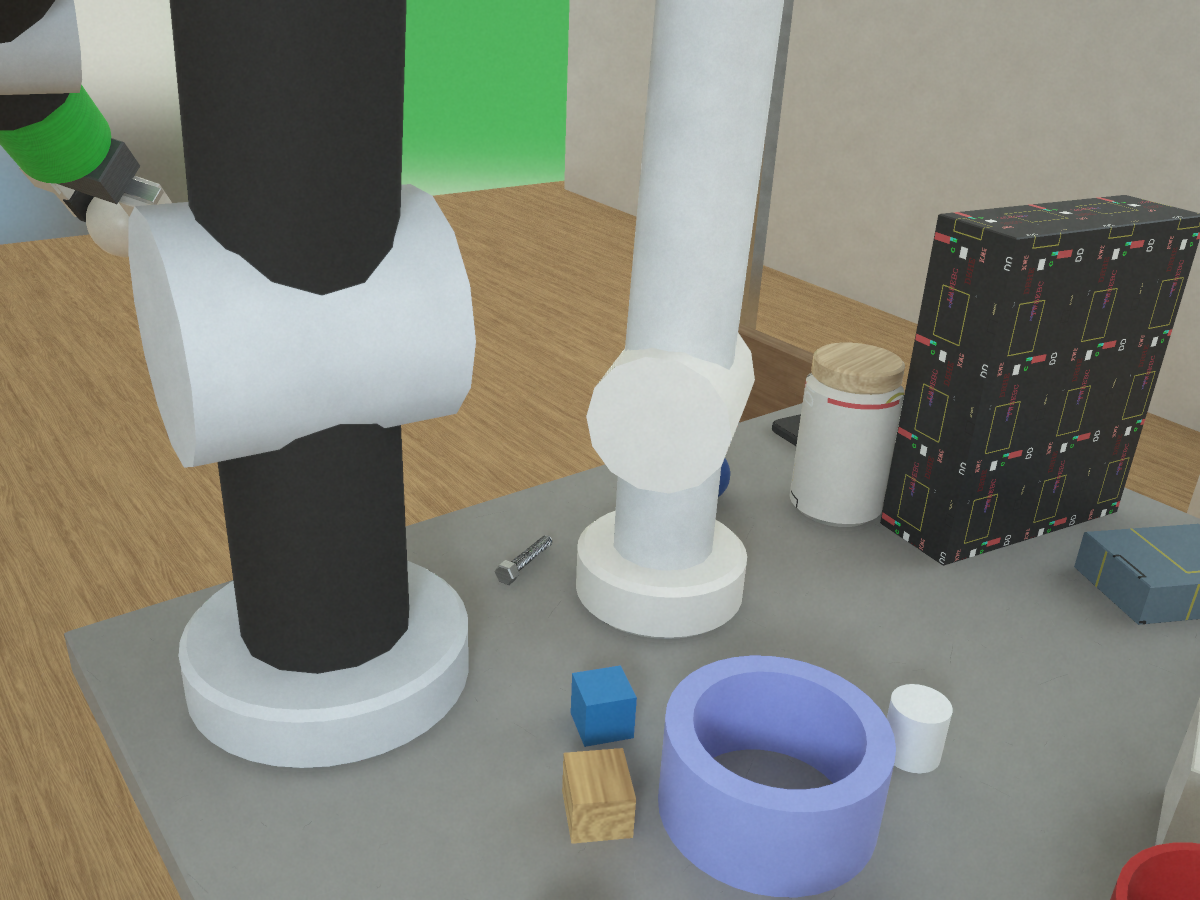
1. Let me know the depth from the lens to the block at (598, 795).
0.45 m.
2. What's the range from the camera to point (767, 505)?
0.74 m.
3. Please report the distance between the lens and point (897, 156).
3.83 m.
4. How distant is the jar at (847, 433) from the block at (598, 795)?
0.32 m.
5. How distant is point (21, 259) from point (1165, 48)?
4.13 m.
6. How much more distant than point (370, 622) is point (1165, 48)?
2.47 m.
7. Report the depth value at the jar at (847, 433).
0.68 m.
